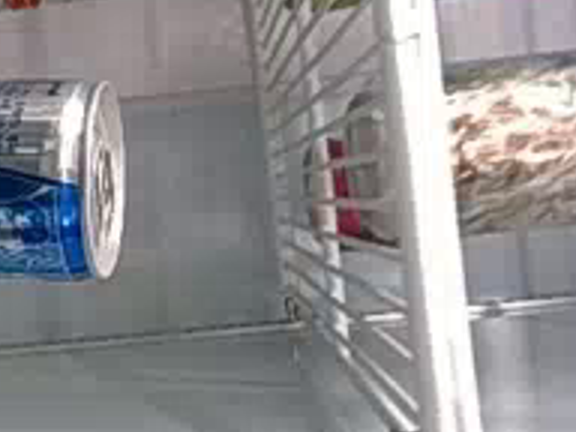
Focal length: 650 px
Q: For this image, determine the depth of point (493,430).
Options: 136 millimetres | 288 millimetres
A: 288 millimetres
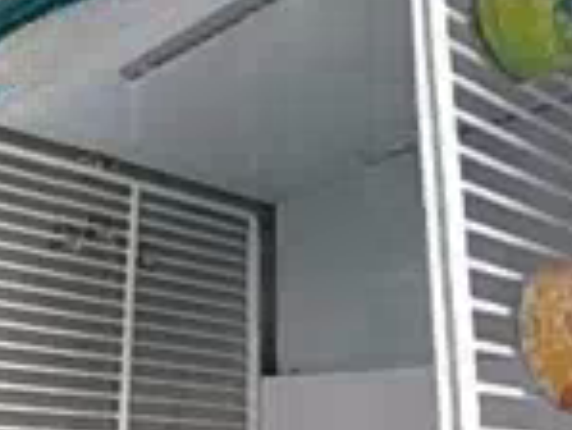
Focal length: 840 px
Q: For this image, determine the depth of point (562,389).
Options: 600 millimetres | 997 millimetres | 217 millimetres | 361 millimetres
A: 361 millimetres
